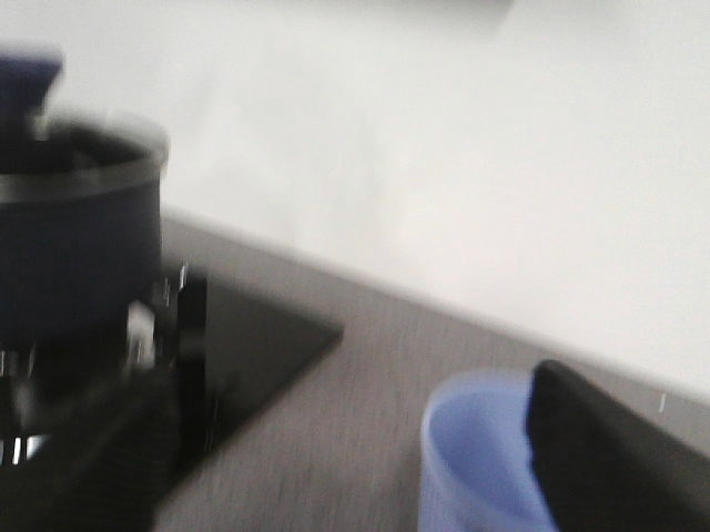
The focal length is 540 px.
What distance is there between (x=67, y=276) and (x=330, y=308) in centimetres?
24.6

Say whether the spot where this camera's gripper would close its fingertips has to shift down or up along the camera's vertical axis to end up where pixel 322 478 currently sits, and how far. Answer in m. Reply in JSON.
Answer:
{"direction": "down", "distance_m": 0.099}

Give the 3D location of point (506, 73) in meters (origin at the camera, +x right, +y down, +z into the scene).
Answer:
(0.120, -0.148, 0.447)

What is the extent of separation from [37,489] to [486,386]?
202 mm

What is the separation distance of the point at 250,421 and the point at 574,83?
0.346 meters

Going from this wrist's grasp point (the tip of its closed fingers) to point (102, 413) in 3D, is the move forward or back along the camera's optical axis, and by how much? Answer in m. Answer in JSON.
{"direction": "back", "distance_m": 0.027}

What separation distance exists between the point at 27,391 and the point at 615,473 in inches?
13.14

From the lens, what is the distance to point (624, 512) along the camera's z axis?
0.267 ft

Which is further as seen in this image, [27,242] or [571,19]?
[571,19]

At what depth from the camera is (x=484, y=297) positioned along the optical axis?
512 mm

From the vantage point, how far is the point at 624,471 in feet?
0.266

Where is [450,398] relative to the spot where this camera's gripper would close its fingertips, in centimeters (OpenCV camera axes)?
(3.9, 3.0, 11.7)

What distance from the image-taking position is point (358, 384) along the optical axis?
1.325ft

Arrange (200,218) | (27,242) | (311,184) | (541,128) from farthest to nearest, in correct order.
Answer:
(200,218) > (311,184) > (541,128) > (27,242)

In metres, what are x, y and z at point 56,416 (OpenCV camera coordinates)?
(-0.181, 0.097, 0.328)

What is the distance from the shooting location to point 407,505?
0.308 meters

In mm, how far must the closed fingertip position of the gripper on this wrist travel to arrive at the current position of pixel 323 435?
250

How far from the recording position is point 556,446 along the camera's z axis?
0.103 metres

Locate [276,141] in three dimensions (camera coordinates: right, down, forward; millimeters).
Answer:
(-84, -116, 556)

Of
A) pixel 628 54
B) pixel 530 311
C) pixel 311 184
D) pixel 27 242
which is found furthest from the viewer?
pixel 311 184

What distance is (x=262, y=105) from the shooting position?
550 mm

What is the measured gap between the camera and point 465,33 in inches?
17.79

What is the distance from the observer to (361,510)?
0.990 feet

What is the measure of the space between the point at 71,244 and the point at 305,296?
0.251 meters

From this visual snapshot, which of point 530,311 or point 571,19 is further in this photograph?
point 530,311

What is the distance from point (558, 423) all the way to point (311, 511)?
0.232m

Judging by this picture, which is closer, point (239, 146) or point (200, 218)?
point (239, 146)
